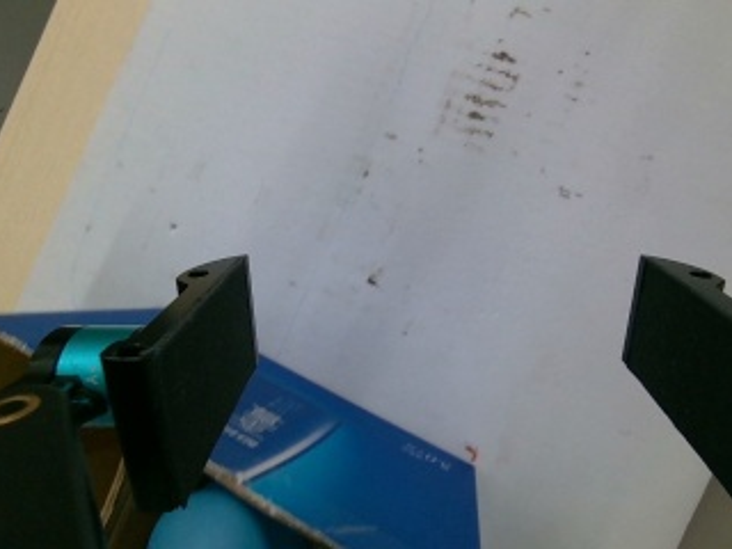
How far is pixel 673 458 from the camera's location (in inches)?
12.16

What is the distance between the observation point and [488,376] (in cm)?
33.1

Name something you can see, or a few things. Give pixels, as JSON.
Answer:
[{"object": "bottle", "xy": [188, 529]}]

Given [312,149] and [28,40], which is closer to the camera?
[312,149]

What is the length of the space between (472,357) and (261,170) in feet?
0.653

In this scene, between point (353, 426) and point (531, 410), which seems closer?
point (353, 426)

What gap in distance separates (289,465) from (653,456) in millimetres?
241

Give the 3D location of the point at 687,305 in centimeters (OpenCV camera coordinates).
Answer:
(5.8, 0.6, 8.5)

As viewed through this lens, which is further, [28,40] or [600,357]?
[28,40]

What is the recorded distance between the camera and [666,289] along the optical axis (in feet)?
0.301

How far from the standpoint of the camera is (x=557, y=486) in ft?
1.054

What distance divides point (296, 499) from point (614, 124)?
0.296 meters

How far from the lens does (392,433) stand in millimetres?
322

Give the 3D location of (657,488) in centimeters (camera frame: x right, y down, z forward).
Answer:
(19.0, 14.0, 31.0)

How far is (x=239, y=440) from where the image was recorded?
0.226m

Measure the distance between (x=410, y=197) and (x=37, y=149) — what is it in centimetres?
30.5

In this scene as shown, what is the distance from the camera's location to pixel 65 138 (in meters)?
0.405

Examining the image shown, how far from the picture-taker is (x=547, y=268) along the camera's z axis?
0.325m
